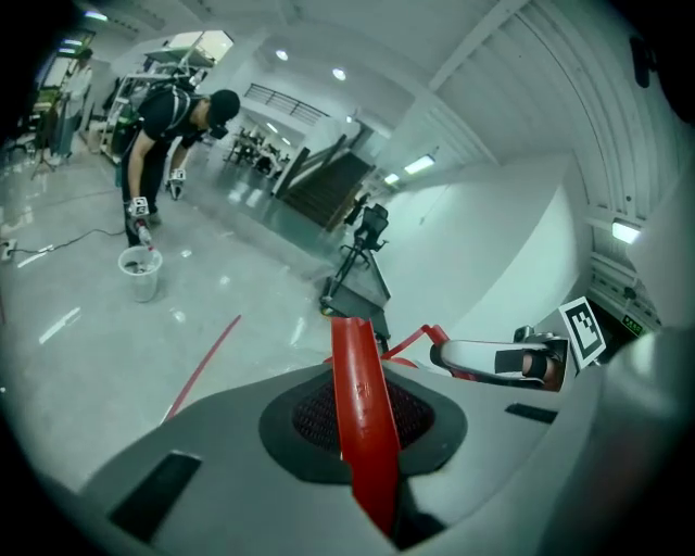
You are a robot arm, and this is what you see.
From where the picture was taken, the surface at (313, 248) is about 2.308 meters away.
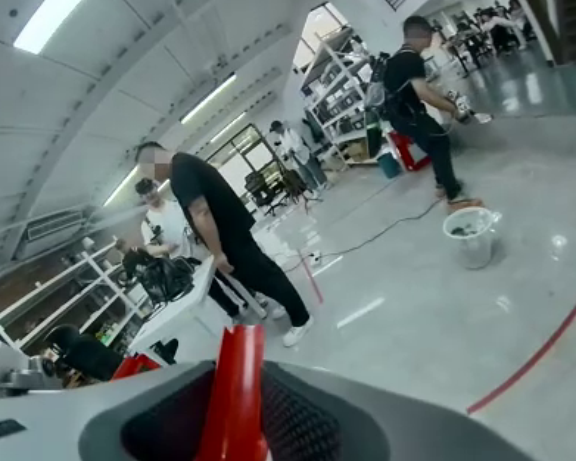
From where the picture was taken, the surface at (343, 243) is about 2.064 meters away.
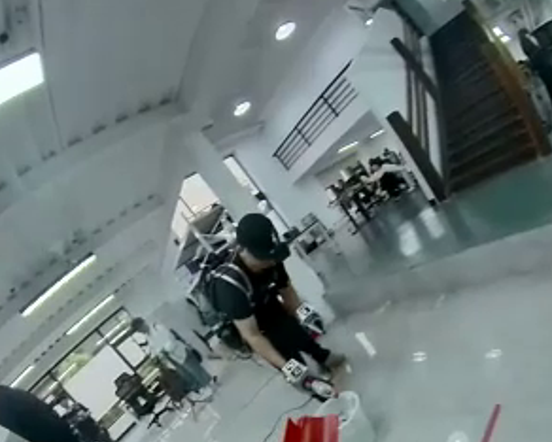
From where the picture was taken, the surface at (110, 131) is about 2.552 meters away.
